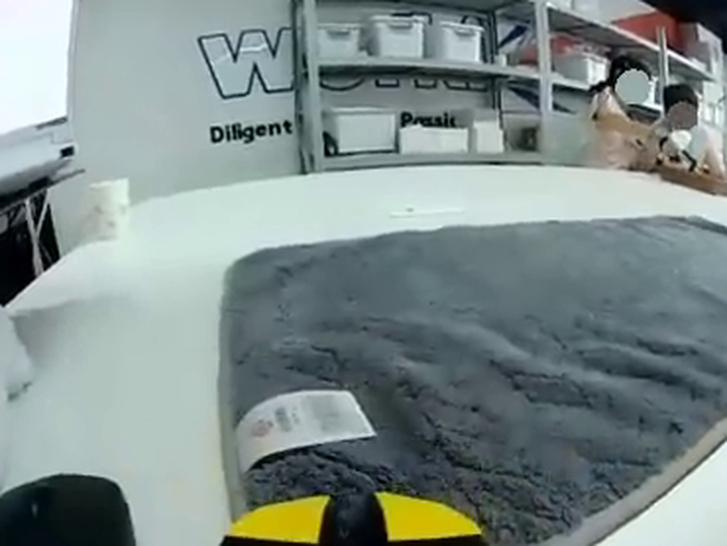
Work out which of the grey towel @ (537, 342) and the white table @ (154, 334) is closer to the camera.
the grey towel
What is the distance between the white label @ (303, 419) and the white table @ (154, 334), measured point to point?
13.9 centimetres
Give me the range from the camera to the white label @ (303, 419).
15.5 centimetres
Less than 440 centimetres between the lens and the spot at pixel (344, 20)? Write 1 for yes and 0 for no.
1
